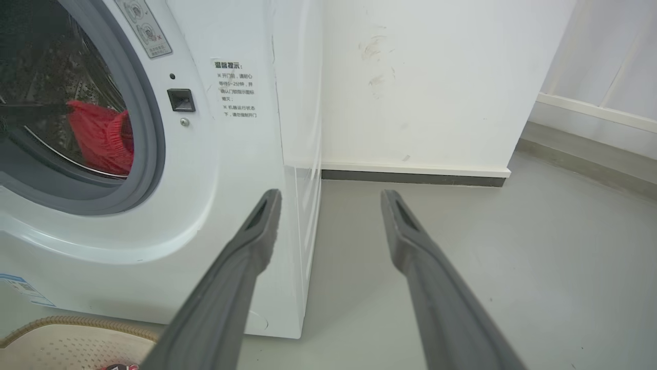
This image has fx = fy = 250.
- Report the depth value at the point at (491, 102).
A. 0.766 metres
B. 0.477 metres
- A.
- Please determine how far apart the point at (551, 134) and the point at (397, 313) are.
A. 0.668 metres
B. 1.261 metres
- B.
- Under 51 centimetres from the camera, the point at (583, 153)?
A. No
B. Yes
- A.
